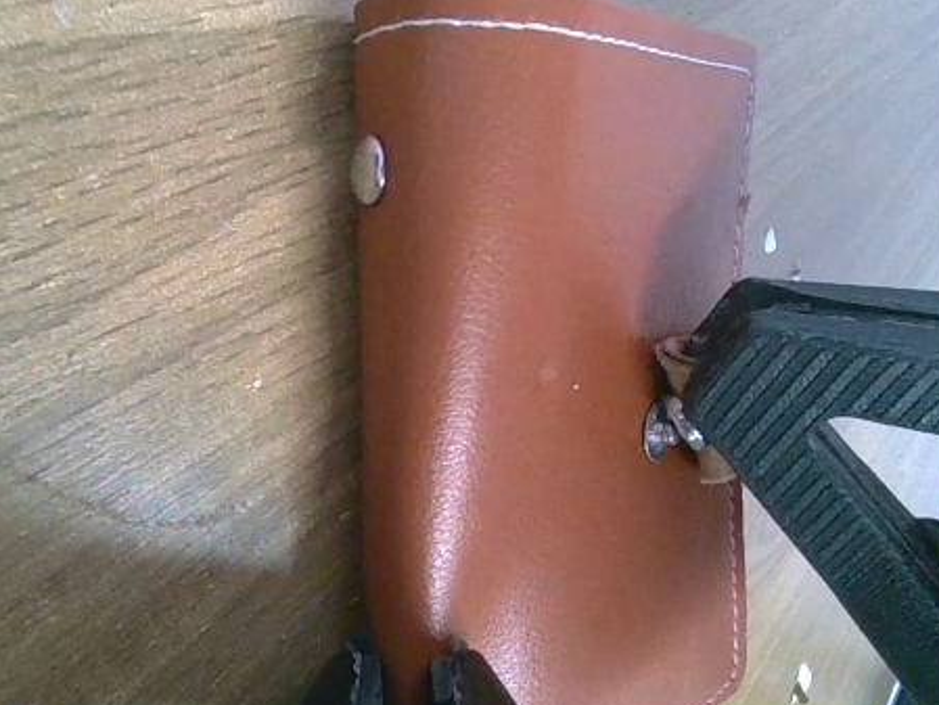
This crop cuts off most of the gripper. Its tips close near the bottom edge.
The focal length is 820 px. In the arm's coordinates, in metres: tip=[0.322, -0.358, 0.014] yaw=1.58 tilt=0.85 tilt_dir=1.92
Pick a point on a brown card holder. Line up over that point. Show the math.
Brown card holder: at (555, 222)
Where the gripper would land: (402, 702)
Error right in the image: about 0.011 m
Error up in the image: about 0.055 m
Image right, in the arm's axes = (cos(yaw), sin(yaw)) = (cos(1.58), sin(1.58)) = (-0.009, 1.000)
Image up, in the arm's axes = (-sin(yaw), cos(yaw)) = (-1.000, -0.009)
Move = error right * image right + error up * image up = 0.011 * (-0.009, 1.000) + 0.055 * (-1.000, -0.009) = (-0.055, 0.011) m
Target = tip + move = (0.322, -0.358) + (-0.055, 0.011) = (0.267, -0.347) m
Length of the move = sqrt((-0.055)^2 + 0.011^2) = 0.056 m
Lined up to begin with (within 0.02 m)? 0.056 >= 0.02, so no
